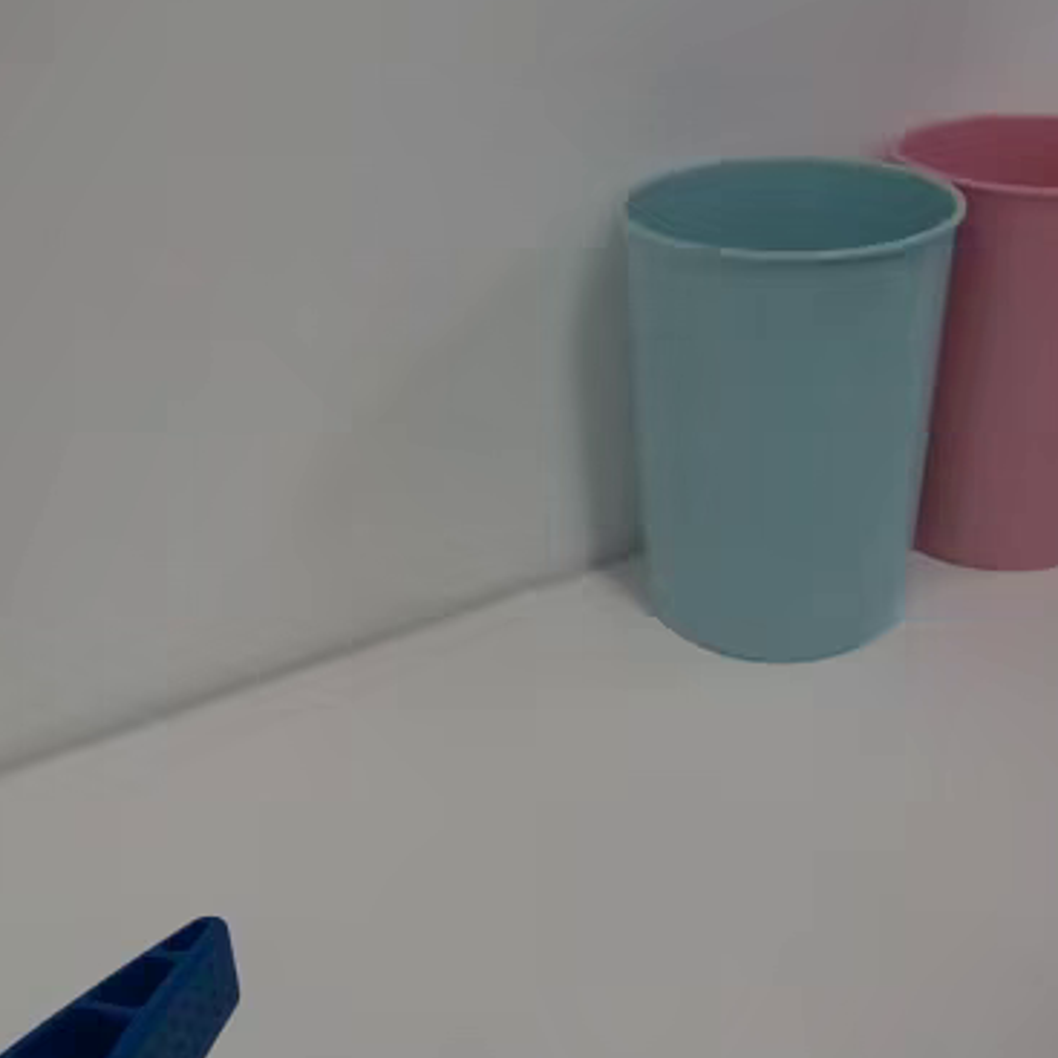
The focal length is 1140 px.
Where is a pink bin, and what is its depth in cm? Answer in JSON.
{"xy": [1047, 335], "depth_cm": 58.1}
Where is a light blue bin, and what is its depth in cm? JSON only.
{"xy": [785, 405], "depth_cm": 51.6}
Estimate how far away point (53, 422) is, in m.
0.492
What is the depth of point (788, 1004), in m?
0.418
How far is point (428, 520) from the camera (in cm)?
61.3
